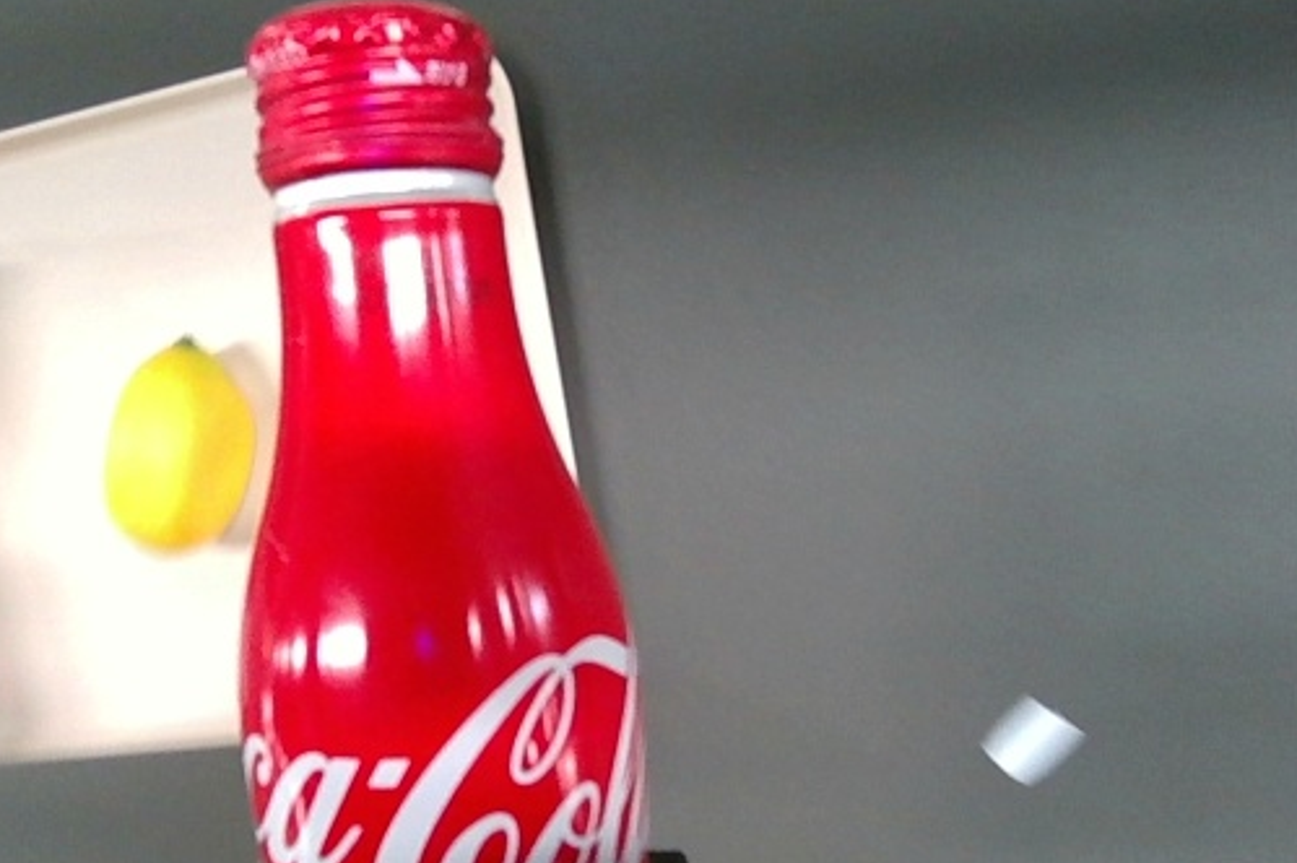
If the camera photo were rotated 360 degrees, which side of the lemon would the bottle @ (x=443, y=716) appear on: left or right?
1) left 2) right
2)
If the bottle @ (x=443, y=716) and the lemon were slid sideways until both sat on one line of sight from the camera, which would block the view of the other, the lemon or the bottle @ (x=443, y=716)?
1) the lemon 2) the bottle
2)
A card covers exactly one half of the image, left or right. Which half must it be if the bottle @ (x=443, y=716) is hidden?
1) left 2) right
1)
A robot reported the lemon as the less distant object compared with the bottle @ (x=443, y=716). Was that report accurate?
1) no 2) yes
1)
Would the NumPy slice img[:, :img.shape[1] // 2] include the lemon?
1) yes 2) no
1)
